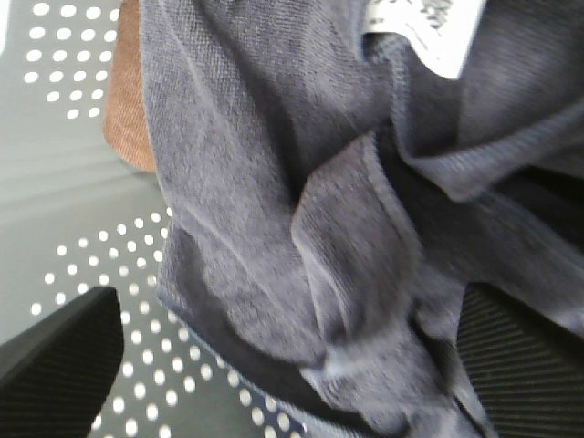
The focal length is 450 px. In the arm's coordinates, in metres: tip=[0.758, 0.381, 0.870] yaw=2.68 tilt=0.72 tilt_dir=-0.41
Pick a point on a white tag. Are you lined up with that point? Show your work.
White tag: pixel (439, 27)
Spot straight below the gripper: (363, 265)
Offset right in the image ≈ 0.014 m
Offset up in the image ≈ 0.073 m
Image right, in the arm's axes = (cos(yaw), sin(yaw)) = (cos(2.68), sin(2.68)) = (-0.895, 0.445)
Image up, in the arm's axes = (-sin(yaw), cos(yaw)) = (-0.445, -0.895)
Move = offset right × image right + offset up × image up = 0.014 × (-0.895, 0.445) + 0.073 × (-0.445, -0.895) = (-0.045, -0.059) m
New position = tip + move = (0.758, 0.381) + (-0.045, -0.059) = (0.713, 0.322) m
Distance to move = √((-0.045)² + (-0.059)²) = 0.074 m
Lined up (within 0.02 m)? 0.074 ≥ 0.02, so no
